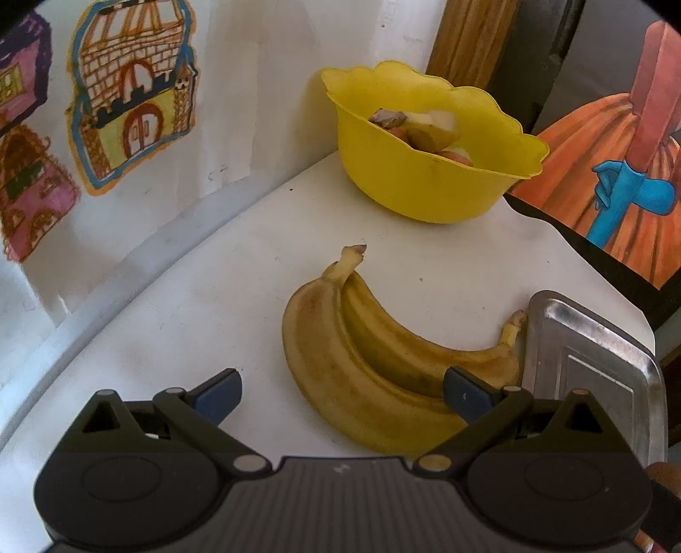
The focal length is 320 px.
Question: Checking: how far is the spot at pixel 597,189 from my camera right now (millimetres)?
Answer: 479 millimeters

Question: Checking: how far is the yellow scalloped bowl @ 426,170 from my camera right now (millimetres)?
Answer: 205 millimeters

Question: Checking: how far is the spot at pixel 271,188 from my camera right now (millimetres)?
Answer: 285 millimeters

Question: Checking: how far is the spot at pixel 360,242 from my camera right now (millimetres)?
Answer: 255 millimeters

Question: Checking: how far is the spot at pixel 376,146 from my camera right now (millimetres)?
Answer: 210 millimeters

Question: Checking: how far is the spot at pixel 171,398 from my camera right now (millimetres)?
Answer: 85 millimeters

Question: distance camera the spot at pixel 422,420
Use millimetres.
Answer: 136 millimeters

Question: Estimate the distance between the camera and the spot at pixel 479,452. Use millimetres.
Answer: 61 millimeters

